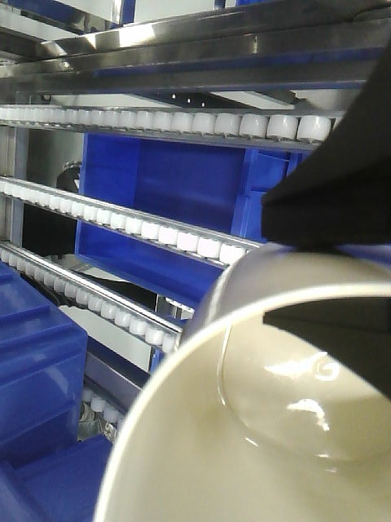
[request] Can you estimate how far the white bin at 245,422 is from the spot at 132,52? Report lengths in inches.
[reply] That's roughly 19.5 inches.
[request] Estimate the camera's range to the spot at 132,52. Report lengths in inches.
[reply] Approximately 20.8 inches.
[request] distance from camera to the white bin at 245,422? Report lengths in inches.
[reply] Maybe 6.9 inches.
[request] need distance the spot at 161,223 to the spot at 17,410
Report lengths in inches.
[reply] Approximately 12.9 inches.
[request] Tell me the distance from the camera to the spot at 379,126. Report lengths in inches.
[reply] About 2.6 inches from the camera.
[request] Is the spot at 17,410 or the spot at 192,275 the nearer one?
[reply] I'd say the spot at 17,410.
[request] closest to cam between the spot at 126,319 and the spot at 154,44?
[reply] The spot at 154,44 is nearer the lens.
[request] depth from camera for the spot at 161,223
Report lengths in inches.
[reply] About 22.2 inches.
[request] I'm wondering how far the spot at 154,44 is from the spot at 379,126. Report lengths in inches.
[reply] Somewhere around 19.7 inches.
